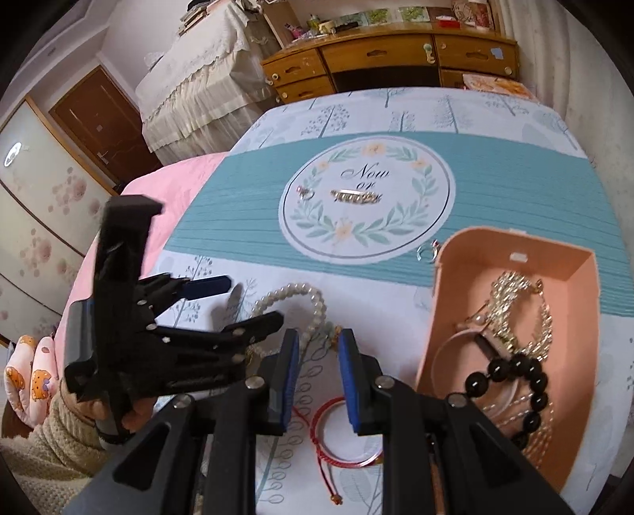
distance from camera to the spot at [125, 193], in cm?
127.9 cm.

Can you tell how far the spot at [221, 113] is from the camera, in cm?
114.2 cm.

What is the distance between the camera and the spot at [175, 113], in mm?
1243 mm.

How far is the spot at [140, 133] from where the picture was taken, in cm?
214.0 cm.

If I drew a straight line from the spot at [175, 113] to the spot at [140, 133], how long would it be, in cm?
171.9 cm.

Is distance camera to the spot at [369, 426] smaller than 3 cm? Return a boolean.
False

